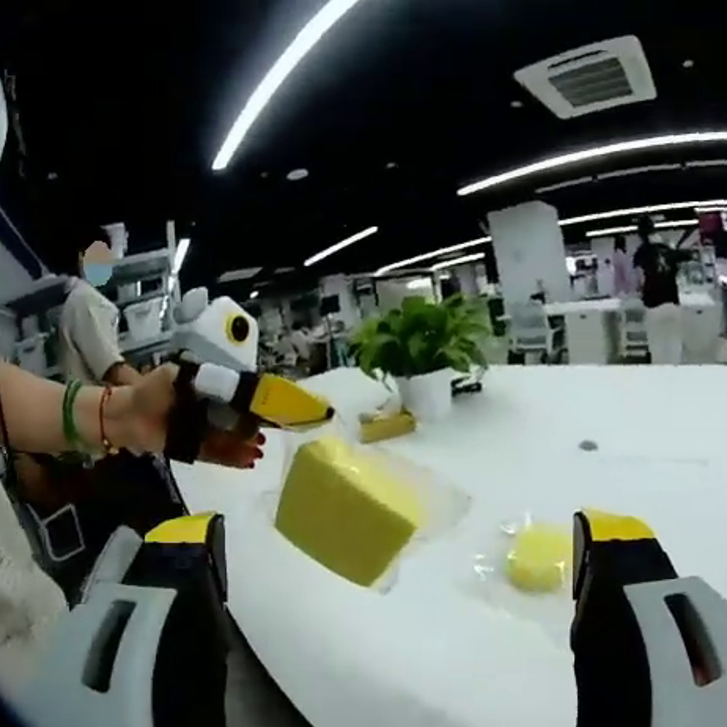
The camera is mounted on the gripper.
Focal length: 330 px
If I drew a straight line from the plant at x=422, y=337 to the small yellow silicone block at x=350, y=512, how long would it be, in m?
0.642 meters
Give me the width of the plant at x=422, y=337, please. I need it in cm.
19.6 centimeters
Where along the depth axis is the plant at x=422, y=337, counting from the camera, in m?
0.797 meters
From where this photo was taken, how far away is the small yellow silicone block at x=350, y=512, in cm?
18.2 centimeters
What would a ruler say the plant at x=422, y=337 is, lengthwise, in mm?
359 millimeters
